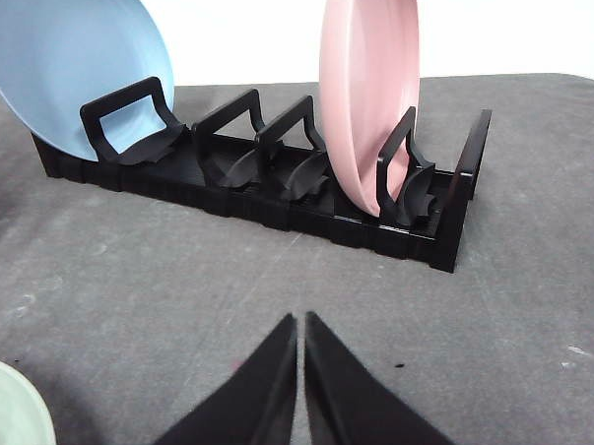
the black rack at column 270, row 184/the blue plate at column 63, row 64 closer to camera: The black rack
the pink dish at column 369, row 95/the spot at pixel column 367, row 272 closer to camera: The spot at pixel column 367, row 272
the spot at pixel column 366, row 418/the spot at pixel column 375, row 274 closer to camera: The spot at pixel column 366, row 418
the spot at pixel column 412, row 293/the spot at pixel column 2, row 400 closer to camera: The spot at pixel column 2, row 400
